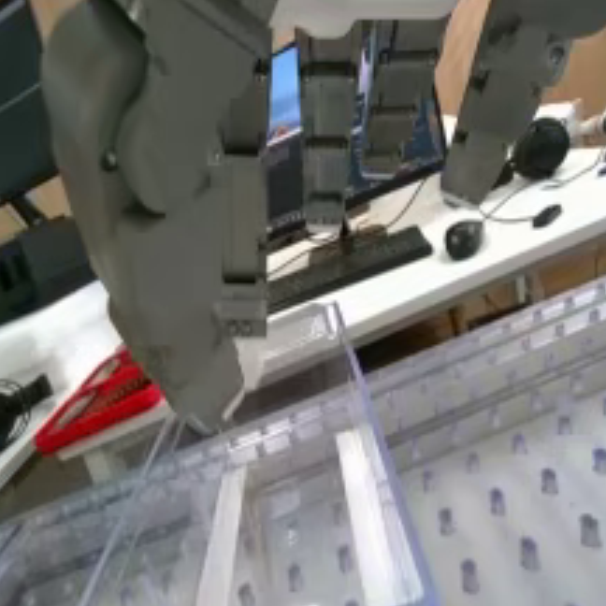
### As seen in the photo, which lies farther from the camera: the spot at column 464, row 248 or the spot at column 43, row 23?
the spot at column 43, row 23

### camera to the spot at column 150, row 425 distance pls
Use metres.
0.585 metres

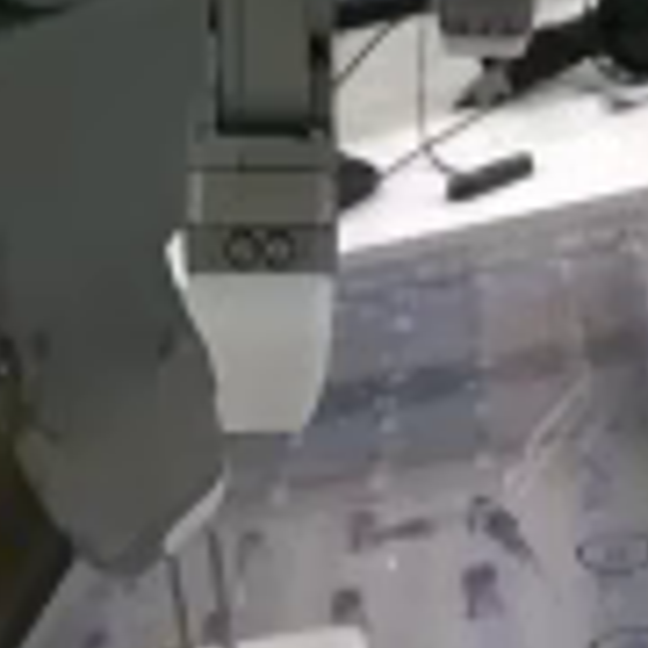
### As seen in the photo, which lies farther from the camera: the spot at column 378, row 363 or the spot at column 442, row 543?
the spot at column 378, row 363

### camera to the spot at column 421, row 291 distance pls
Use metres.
0.321 metres

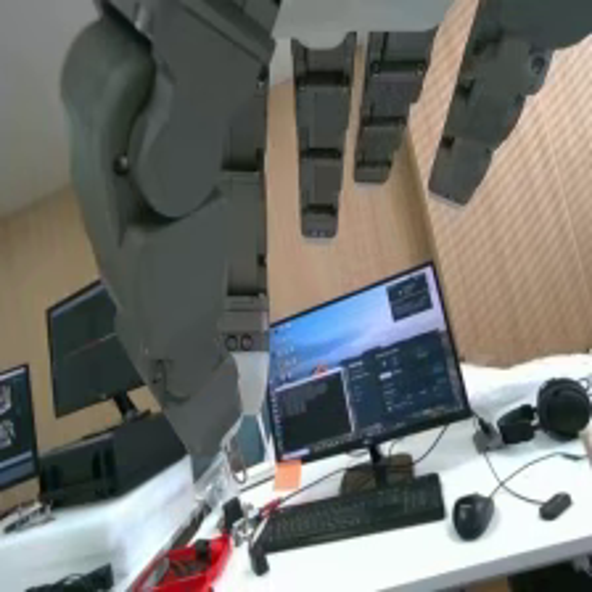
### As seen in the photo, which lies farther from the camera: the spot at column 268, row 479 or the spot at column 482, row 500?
the spot at column 268, row 479

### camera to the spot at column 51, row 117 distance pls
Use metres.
2.598 metres

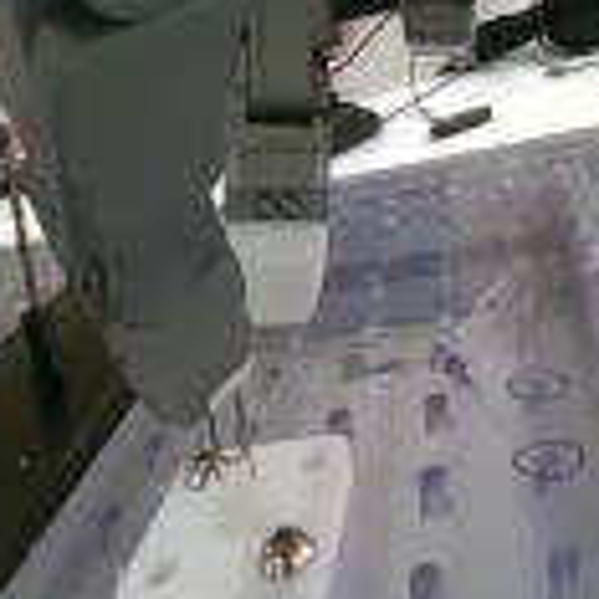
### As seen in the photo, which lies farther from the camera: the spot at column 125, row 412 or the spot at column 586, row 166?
the spot at column 586, row 166

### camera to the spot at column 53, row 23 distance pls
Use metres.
0.067 metres

